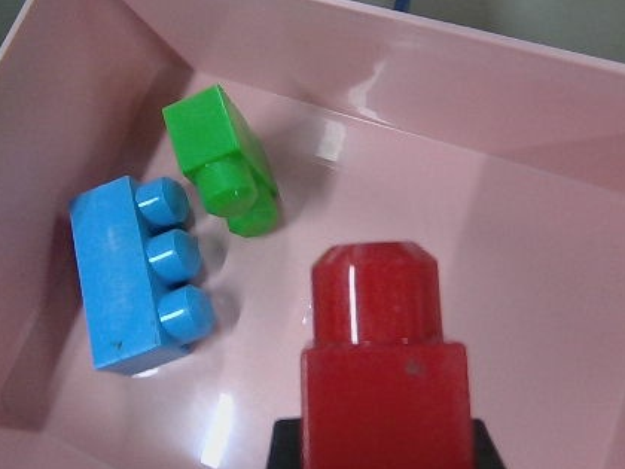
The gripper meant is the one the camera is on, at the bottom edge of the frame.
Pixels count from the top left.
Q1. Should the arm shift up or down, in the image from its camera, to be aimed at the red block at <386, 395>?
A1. Up, in the camera frame.

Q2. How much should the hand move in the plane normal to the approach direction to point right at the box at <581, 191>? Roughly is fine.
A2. Move 11 centimetres to the right and 5 centimetres up.

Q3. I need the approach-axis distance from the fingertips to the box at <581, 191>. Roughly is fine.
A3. Around 19 centimetres to go.

